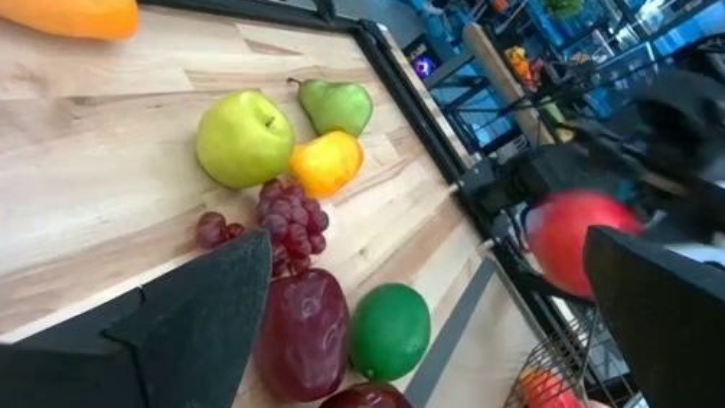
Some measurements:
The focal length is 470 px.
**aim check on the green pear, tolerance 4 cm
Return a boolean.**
false

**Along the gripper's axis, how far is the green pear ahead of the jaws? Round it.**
The green pear: 41 cm.

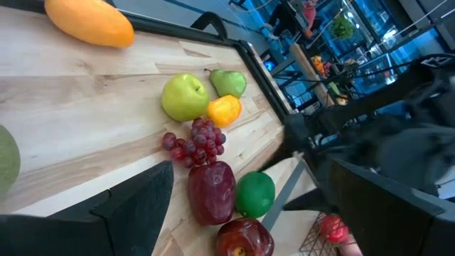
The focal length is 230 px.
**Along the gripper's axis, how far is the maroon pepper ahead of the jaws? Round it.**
The maroon pepper: 16 cm.

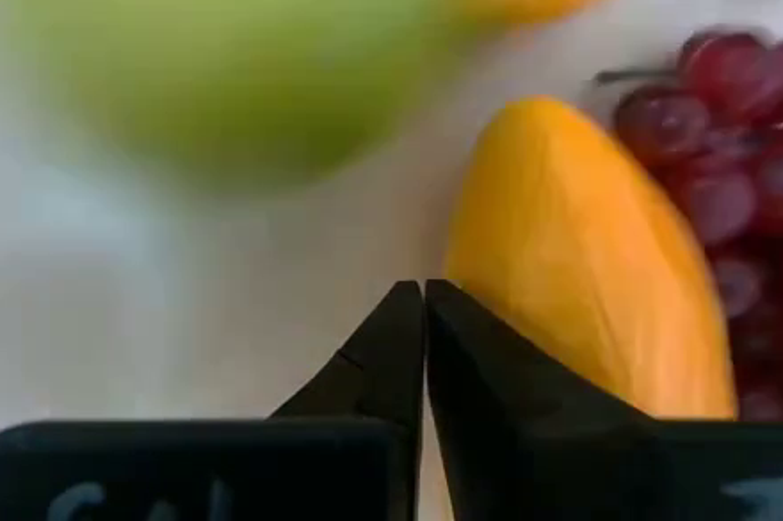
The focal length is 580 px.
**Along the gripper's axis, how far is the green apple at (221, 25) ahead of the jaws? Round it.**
The green apple at (221, 25): 3 cm.

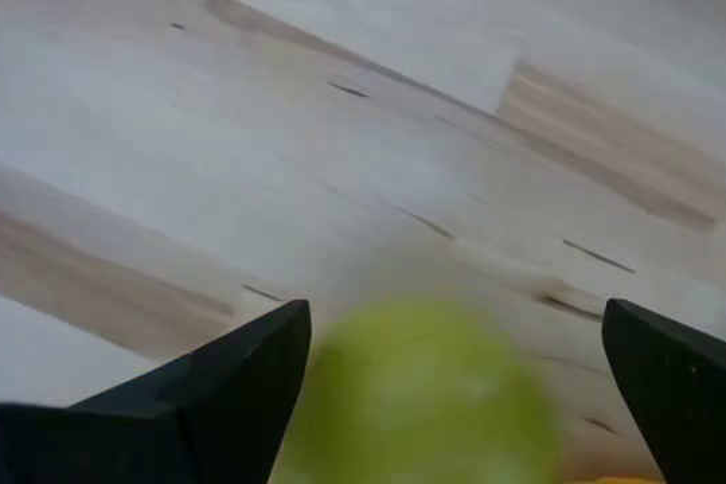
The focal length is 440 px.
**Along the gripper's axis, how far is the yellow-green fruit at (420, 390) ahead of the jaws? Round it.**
The yellow-green fruit at (420, 390): 3 cm.

